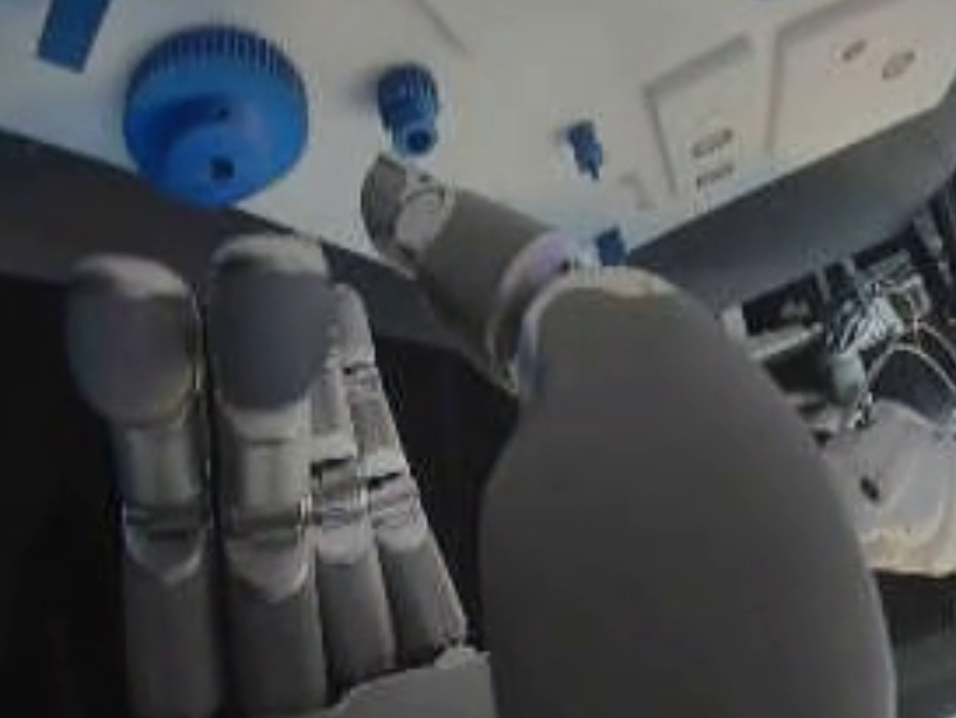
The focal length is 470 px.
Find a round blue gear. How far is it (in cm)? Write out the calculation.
Pixel: (211, 106)
Endpoints: (215, 26), (215, 204)
Size in pixels = 204 - 26 = 178 px
Real size ~ 4.7 cm
Distance = focal length * real size / size in pixels = 470 * 4.7 / 178 = 12.4 cm
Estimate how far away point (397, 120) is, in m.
0.146
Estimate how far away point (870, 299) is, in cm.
106.5
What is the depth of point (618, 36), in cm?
15.2
